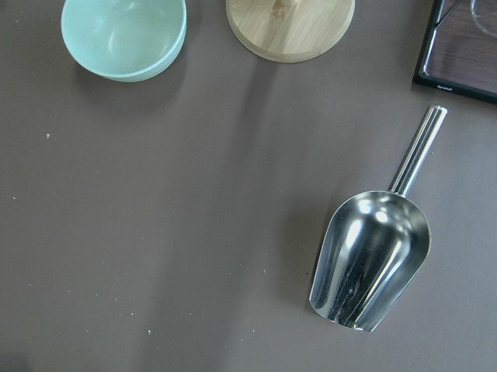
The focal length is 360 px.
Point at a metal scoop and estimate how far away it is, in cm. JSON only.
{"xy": [375, 248], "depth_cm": 36.0}
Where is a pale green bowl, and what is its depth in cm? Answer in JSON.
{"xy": [125, 40], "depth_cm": 41.9}
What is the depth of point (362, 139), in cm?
40.0
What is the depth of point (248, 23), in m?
0.414
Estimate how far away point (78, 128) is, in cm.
42.3
